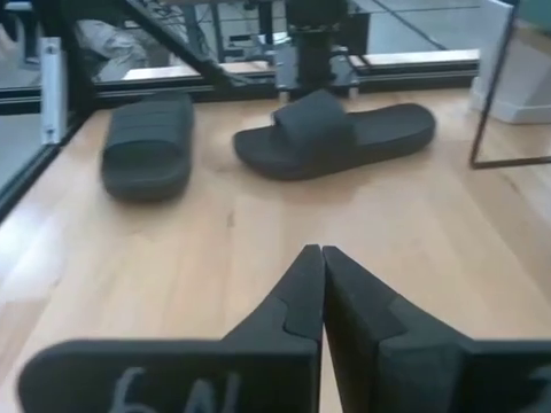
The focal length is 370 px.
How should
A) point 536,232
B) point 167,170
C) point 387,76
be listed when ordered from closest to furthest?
point 536,232 < point 167,170 < point 387,76

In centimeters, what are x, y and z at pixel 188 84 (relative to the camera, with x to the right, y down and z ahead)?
(-13.7, -19.4, 60.1)

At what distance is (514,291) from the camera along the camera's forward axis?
0.893ft

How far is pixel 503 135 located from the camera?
45.1 centimetres

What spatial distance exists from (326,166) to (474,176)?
6.23 inches

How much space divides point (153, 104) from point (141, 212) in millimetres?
137

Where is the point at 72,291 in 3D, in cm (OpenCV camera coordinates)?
(-16.1, 6.8, 30.4)

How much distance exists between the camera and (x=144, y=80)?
618 mm

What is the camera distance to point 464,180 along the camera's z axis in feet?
1.259

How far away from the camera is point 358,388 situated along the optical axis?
0.070 meters

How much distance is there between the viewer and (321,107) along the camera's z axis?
0.398 metres

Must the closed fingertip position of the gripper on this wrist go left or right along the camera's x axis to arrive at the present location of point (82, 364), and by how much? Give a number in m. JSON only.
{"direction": "left", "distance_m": 0.033}

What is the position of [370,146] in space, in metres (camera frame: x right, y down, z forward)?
(0.103, -0.065, 0.403)

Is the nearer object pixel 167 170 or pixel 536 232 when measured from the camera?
pixel 536 232

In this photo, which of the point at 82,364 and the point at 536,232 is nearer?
the point at 82,364

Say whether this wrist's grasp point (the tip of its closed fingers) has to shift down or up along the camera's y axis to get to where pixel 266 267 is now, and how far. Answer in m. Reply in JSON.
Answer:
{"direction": "down", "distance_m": 0.032}

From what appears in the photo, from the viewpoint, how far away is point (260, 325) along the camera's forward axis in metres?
0.062

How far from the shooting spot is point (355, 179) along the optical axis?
0.398 meters

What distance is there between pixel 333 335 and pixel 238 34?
11.132 ft

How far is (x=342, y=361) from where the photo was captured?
81 mm

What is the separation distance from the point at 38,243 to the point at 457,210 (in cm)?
39.1

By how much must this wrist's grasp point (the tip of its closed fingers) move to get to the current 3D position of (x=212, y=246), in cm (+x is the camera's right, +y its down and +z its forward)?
(-7.0, 1.6, 22.5)

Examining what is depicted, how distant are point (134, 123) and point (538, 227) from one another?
1.352ft

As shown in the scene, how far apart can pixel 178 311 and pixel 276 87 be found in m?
0.386

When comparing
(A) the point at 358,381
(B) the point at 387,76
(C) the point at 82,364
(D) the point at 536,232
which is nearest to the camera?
(C) the point at 82,364

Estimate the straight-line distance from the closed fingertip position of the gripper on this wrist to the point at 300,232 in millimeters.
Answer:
232

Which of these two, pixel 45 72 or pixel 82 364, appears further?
pixel 45 72
